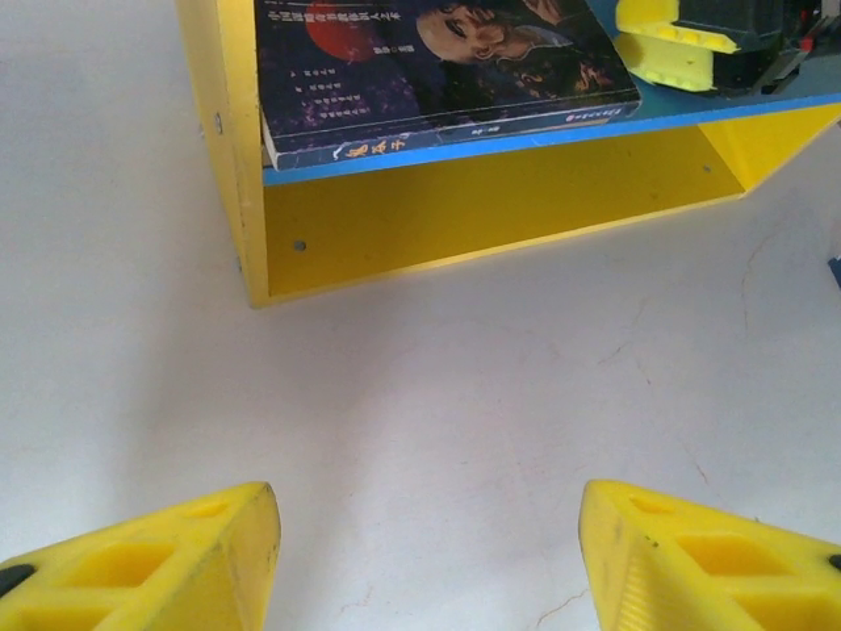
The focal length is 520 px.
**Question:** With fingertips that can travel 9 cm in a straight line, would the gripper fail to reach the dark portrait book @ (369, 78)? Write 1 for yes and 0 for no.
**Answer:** 1

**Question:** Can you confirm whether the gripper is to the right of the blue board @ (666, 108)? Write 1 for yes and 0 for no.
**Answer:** 0

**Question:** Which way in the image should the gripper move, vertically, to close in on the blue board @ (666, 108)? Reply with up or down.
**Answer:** up

